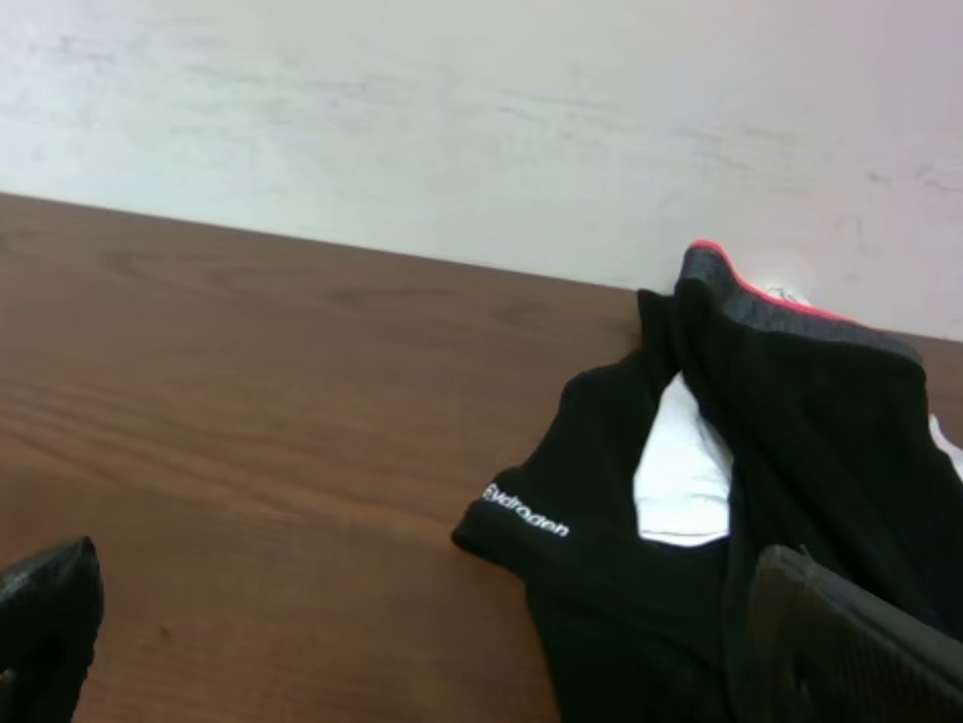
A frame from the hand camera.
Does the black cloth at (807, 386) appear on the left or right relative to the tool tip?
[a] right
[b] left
[a]
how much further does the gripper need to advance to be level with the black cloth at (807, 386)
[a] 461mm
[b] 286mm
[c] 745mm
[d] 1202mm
[b]
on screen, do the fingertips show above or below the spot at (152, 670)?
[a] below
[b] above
[b]
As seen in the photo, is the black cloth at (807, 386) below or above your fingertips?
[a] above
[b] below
[a]
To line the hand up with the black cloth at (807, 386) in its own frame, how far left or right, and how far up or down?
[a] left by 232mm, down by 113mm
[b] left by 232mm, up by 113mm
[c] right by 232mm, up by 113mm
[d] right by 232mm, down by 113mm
[d]
